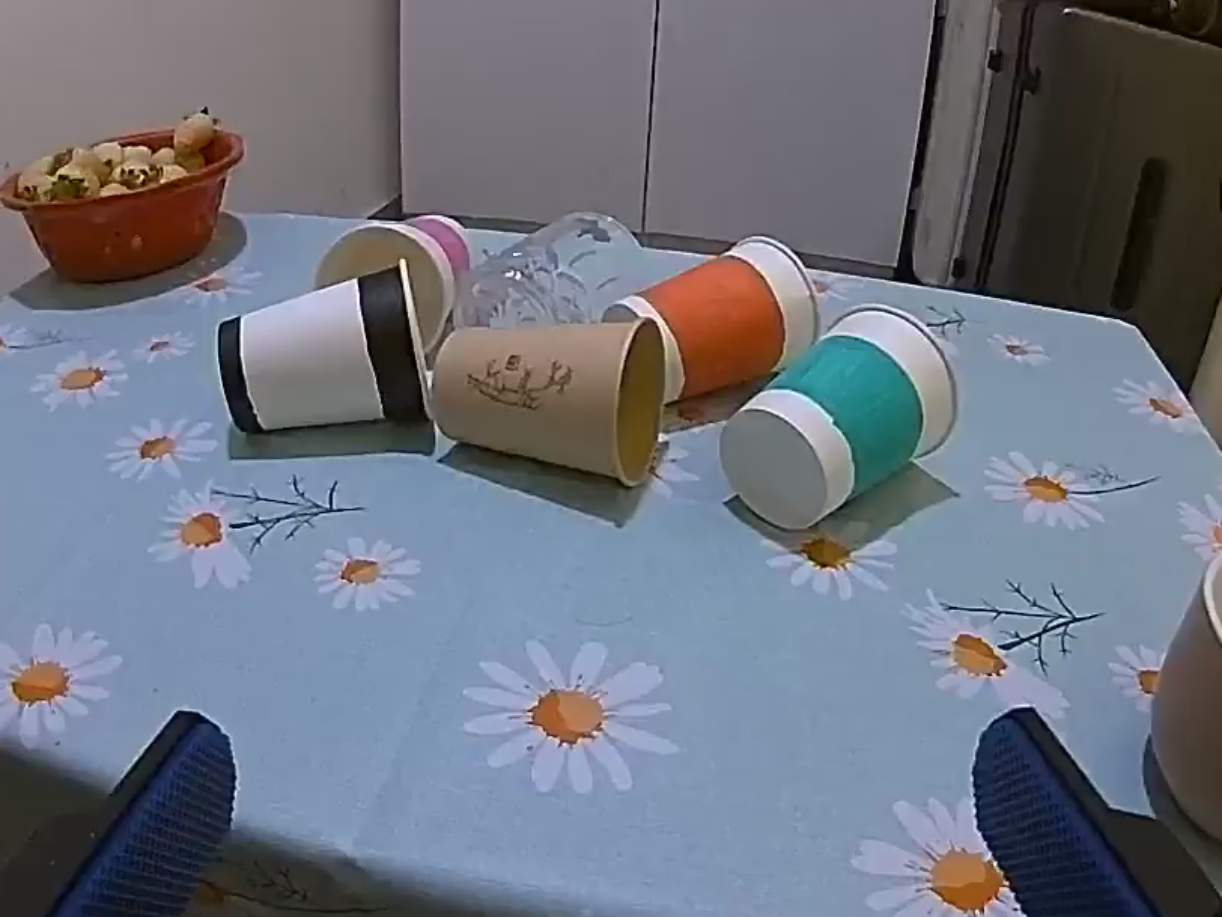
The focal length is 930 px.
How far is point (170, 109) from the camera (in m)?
1.078
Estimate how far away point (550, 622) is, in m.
0.322
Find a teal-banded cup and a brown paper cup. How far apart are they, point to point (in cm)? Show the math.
Teal-banded cup: at (863, 402), depth ≈ 35.6 cm
Brown paper cup: at (571, 396), depth ≈ 36.3 cm
Offset across the image ≈ 11.6 cm
Depth offset = 36.3 - 35.6 = 0.7 cm
Straight-line distance = sqrt(offset across the image^2 + depth offset^2) = sqrt(11.6^2 + 0.7^2) = 11.6 cm
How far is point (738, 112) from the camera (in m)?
1.618
